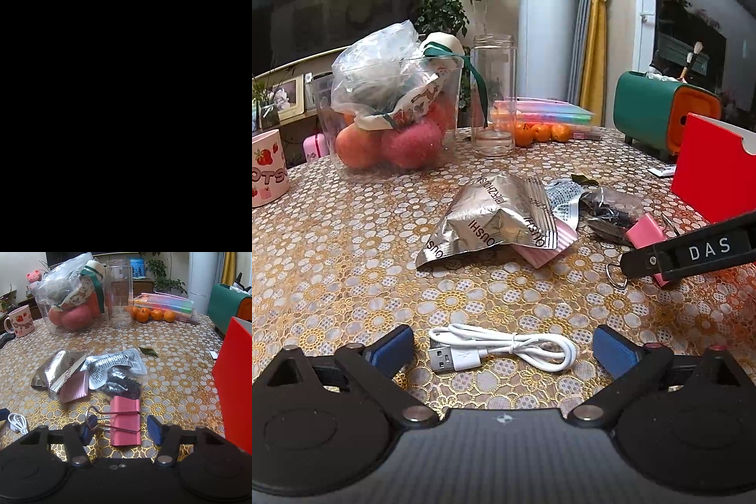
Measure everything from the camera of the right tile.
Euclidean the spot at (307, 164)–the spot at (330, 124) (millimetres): 209
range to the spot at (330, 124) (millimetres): 292
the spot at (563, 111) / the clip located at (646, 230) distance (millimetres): 394
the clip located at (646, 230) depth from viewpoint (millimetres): 188
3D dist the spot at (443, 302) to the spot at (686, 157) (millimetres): 320
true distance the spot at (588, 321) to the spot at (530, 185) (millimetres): 115
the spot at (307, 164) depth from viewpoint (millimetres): 436
